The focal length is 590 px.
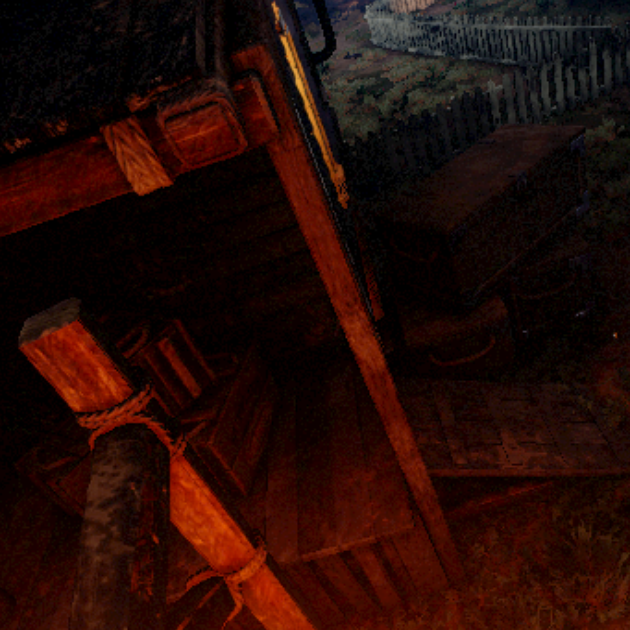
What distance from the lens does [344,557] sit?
3865 mm

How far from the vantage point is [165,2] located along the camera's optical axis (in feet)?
7.95

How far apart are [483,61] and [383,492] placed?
46.4 feet

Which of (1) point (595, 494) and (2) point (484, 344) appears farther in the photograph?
(2) point (484, 344)

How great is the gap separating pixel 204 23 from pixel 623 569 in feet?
12.5

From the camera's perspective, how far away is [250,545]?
7.14ft

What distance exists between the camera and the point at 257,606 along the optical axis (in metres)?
2.32

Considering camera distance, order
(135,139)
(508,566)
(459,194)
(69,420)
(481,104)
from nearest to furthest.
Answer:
1. (135,139)
2. (508,566)
3. (69,420)
4. (459,194)
5. (481,104)

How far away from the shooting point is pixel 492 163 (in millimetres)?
5743

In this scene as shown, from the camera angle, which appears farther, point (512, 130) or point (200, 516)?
point (512, 130)

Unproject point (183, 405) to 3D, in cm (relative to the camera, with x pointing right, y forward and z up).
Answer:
(-89, 429, -66)

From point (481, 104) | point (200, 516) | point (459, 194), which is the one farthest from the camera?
point (481, 104)

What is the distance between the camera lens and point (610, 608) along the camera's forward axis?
3451 mm

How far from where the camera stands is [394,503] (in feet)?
12.2

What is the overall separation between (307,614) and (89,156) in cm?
201

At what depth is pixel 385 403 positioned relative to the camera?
124 inches

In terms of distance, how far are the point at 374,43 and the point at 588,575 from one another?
812 inches

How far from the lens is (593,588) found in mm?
3567

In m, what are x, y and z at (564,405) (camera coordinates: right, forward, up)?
(2.09, 4.63, -0.76)

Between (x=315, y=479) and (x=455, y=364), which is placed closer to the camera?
(x=315, y=479)

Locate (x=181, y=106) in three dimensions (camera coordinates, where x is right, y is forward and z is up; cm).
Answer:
(-37, 191, 59)

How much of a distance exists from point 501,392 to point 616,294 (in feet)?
8.03

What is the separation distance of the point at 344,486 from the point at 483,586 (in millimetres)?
1297
